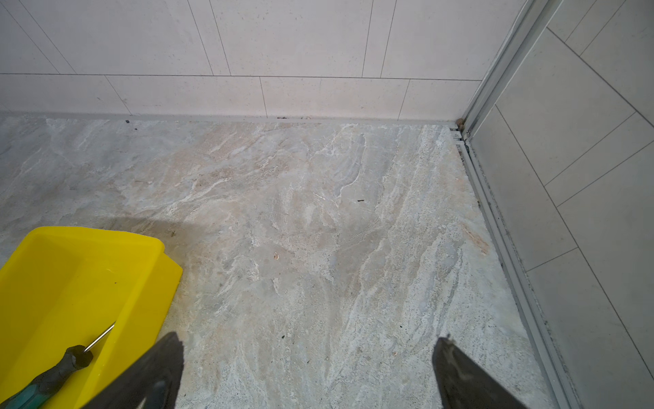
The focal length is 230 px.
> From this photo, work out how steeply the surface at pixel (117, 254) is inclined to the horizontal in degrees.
about 80°
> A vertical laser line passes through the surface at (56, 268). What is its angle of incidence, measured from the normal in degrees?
about 85°
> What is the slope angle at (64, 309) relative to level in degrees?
about 4°
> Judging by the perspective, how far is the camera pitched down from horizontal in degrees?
about 55°
